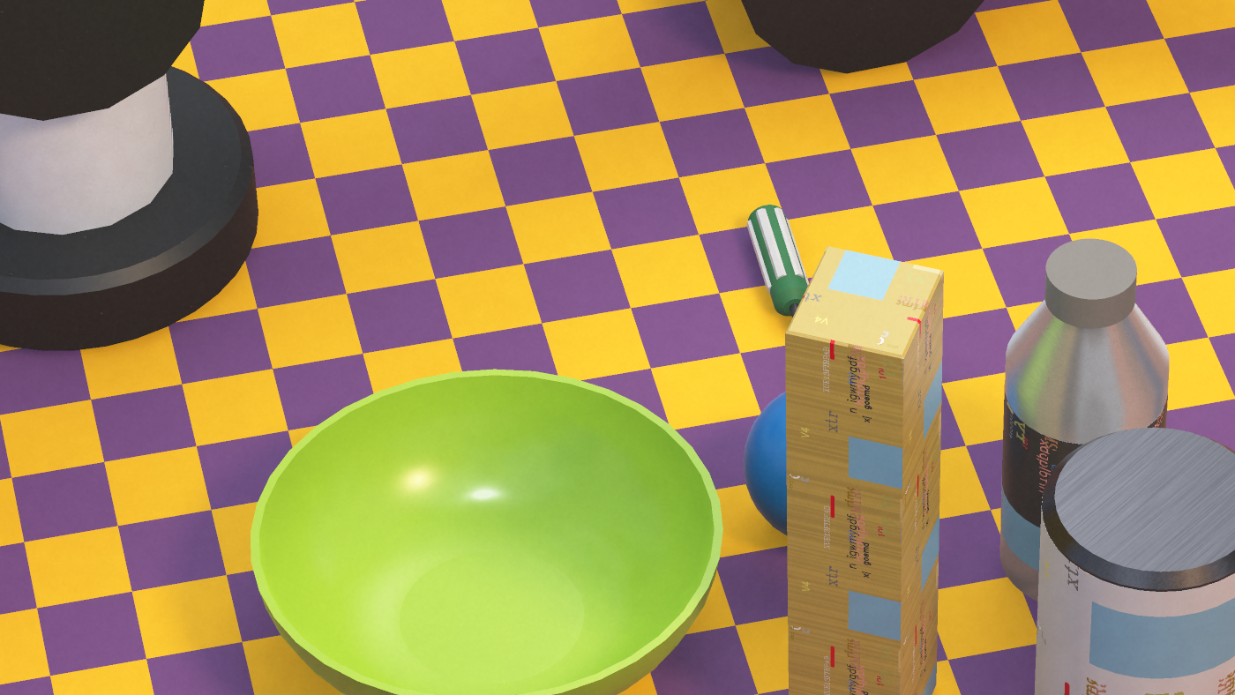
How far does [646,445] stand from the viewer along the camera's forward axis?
1.83 metres

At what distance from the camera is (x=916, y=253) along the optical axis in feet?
6.42

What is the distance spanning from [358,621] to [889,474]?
233mm

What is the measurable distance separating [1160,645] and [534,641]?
23.3 centimetres

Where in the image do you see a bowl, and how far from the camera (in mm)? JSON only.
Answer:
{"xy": [487, 539], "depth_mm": 1847}

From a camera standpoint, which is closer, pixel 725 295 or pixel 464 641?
pixel 464 641

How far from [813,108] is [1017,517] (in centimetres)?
26.6

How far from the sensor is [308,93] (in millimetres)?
2033

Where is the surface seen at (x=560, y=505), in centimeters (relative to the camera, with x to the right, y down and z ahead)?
(-2.0, 5.5, 185.0)

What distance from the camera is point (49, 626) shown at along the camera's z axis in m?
1.83

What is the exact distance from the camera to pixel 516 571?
6.020 feet

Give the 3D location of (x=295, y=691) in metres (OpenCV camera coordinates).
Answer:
(-0.109, 0.117, 1.802)

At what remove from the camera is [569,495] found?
185.0 centimetres

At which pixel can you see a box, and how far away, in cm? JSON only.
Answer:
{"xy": [864, 477], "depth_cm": 167.8}

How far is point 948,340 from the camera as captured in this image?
192.1 centimetres

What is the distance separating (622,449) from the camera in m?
1.84

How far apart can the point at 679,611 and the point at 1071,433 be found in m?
0.15

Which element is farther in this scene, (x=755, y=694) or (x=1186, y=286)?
(x=1186, y=286)
